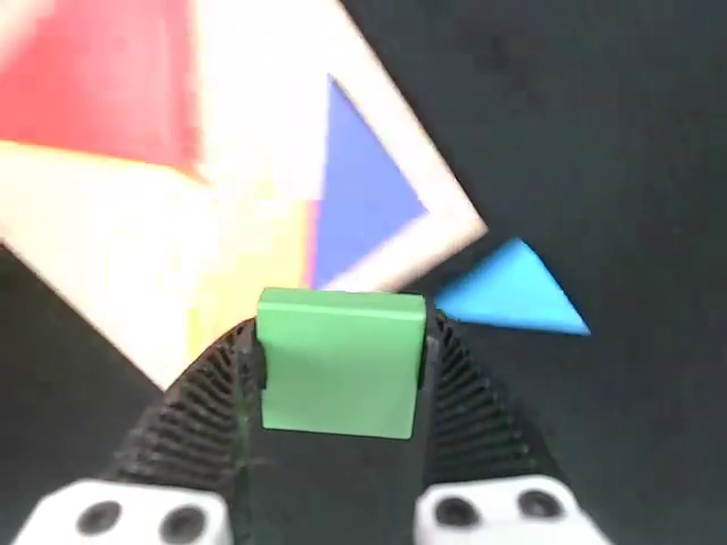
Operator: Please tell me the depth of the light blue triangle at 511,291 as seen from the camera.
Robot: roughly 16.8 centimeters
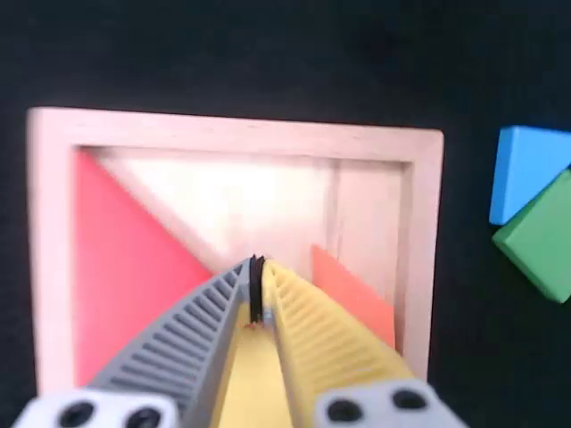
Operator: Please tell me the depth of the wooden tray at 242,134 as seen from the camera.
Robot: roughly 12.7 centimeters
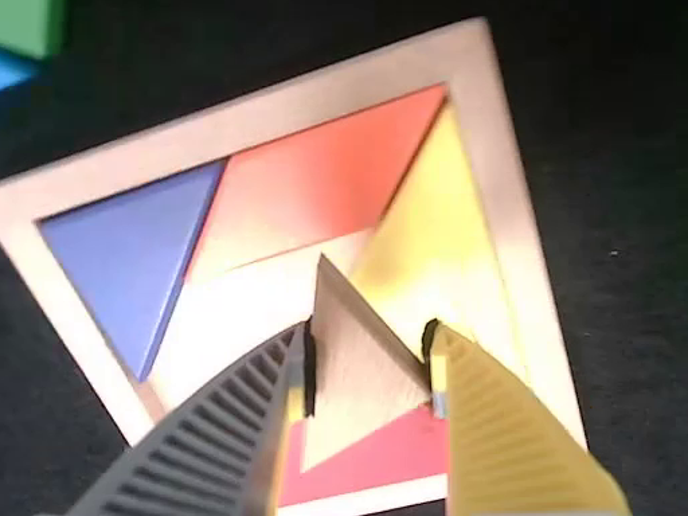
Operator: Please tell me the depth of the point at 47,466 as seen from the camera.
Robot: roughly 20.2 centimeters
